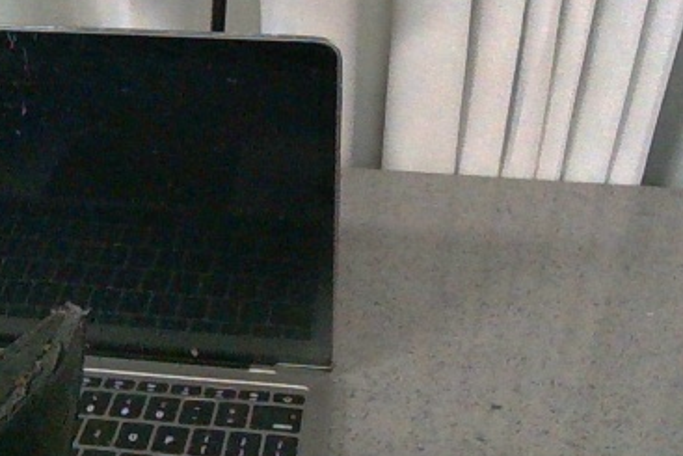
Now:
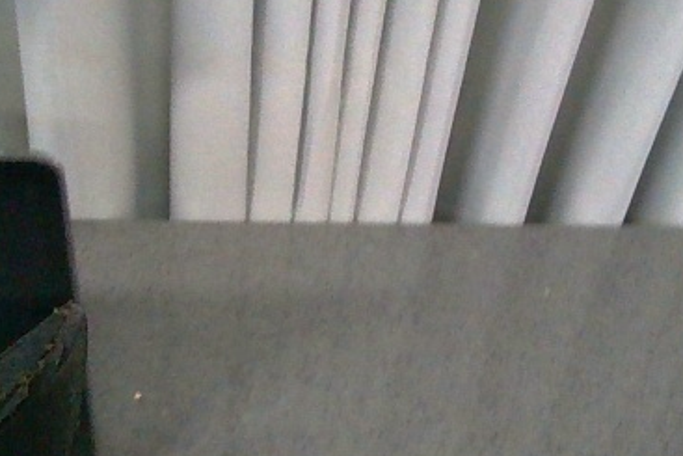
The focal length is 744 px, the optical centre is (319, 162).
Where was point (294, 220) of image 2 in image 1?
[502, 174]
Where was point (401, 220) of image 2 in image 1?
[608, 179]
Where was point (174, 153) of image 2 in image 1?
[391, 106]
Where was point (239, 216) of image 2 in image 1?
[448, 168]
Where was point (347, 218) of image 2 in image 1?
[553, 175]
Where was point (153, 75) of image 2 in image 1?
[375, 33]
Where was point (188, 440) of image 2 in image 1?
[409, 348]
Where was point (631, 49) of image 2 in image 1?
out of view
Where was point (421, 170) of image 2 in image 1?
[633, 129]
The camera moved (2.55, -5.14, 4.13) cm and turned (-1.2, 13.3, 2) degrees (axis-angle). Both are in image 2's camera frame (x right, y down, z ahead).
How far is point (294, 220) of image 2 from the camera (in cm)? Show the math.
Same point in image 1: (502, 174)
Lens distortion: small
With the camera's turn undone = (502, 174) rotated by (1.2, -13.3, -2) degrees = (326, 155)
Shift in y = 155 - 220 = -65 px
Pixels from centre = 155 - 162 = -7 px
Depth = (focal length * move down - pixels from centre * move ahead) / shift = (744 * (-5.14) - (-7) * 4.13) / (-65) = (-3824.16 - (-28.91)) / (-65) = -3795.25 / (-65) = 58.4 cm
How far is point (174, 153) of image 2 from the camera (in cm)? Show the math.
Same point in image 1: (391, 106)
Lens distortion: small
With the camera's turn undone = (391, 106) rotated by (1.2, -13.3, -2) degrees = (215, 90)
Shift in y = 90 - 153 = -63 px
Pixels from centre = 90 - 162 = -72 px
Depth = (focal length * move down - pixels from centre * move ahead) / shift = (744 * (-5.14) - (-72) * 4.13) / (-63) = (-3824.16 - (-297.36)) / (-63) = -3526.8 / (-63) = 56.0 cm
